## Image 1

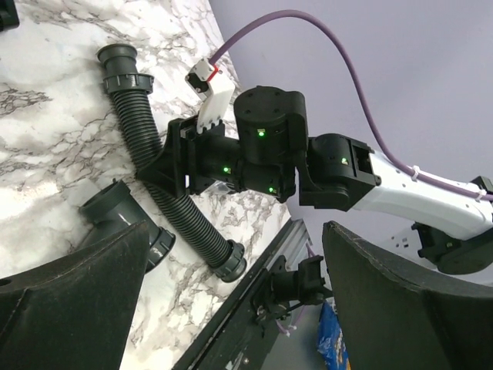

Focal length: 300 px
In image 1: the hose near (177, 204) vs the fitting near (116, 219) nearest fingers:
fitting
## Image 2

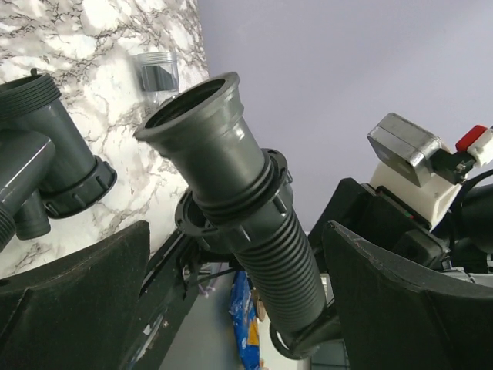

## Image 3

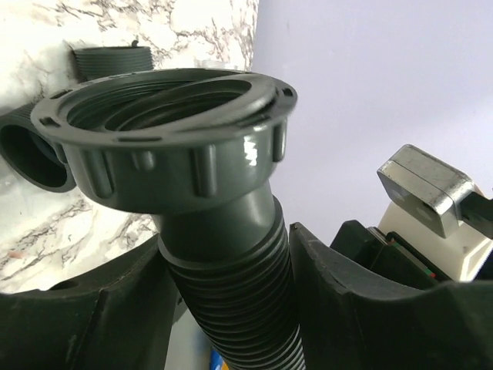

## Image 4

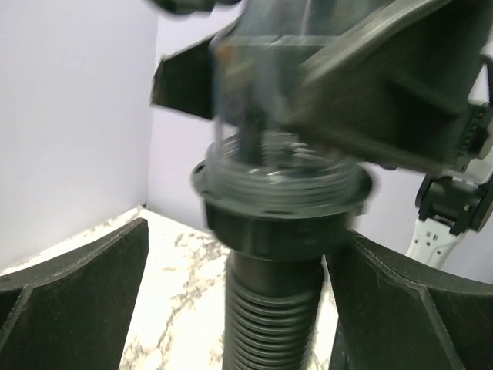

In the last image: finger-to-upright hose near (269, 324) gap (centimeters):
5.6
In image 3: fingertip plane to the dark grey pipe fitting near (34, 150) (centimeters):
7.2
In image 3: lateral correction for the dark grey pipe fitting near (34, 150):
left
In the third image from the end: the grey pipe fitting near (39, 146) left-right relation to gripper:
left
